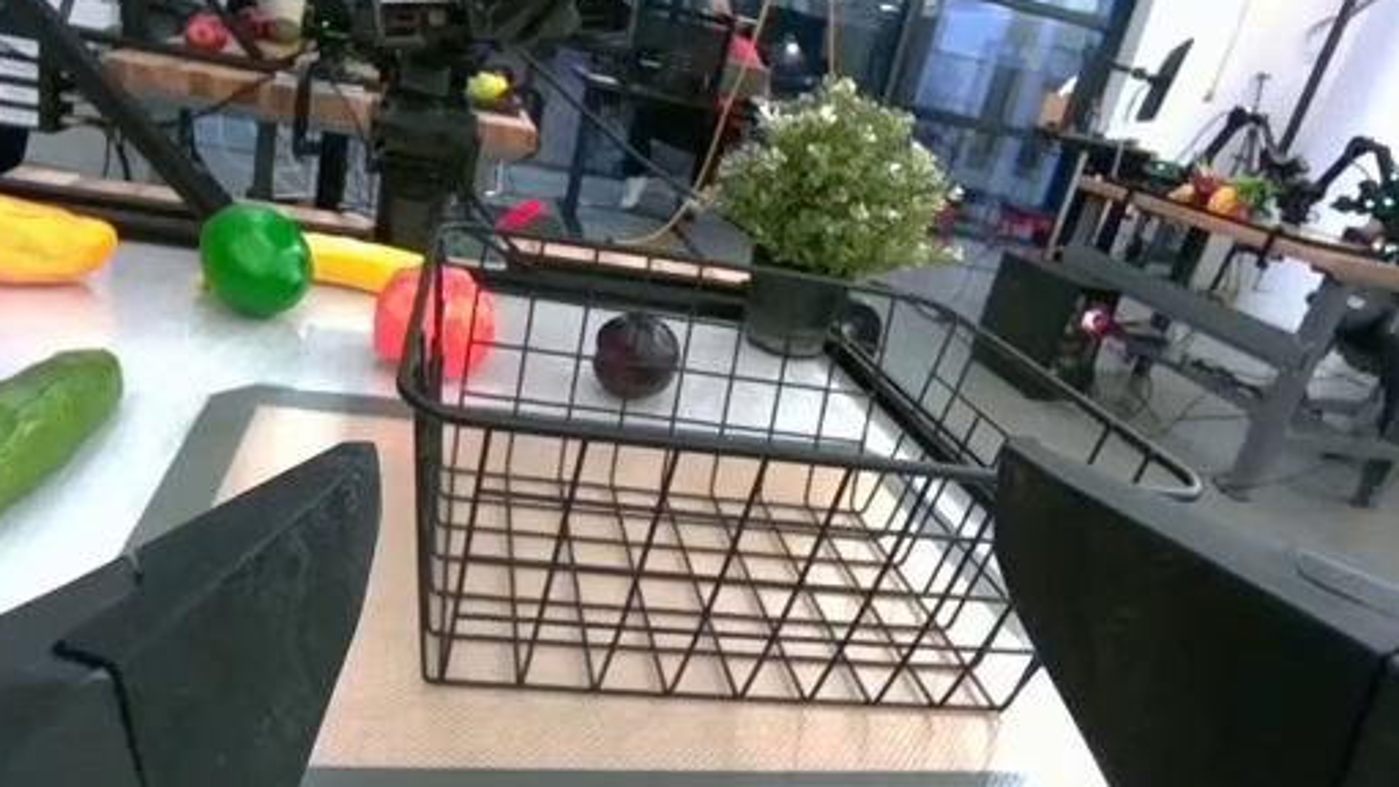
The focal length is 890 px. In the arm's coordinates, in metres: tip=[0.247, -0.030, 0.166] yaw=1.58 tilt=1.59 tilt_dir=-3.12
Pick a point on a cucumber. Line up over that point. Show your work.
Cucumber: pixel (9, 438)
Where the gripper would land: below the image
Gap right in the image ≈ -0.231 m
Gap up in the image ≈ 0.223 m
Image right, in the arm's axes = (cos(yaw), sin(yaw)) = (cos(1.58), sin(1.58)) = (-0.009, 1.000)
Image up, in the arm's axes = (-sin(yaw), cos(yaw)) = (-1.000, -0.009)
Move = gap right * image right + gap up * image up = -0.231 * (-0.009, 1.000) + 0.223 * (-1.000, -0.009) = (-0.221, -0.233) m
Goal = tip + move = (0.247, -0.030) + (-0.221, -0.233) = (0.026, -0.263) m
Distance to move = sqrt((-0.221)^2 + (-0.233)^2) = 0.321 m
Lined up before the move (within 0.02 m)? 0.321 >= 0.02, so no
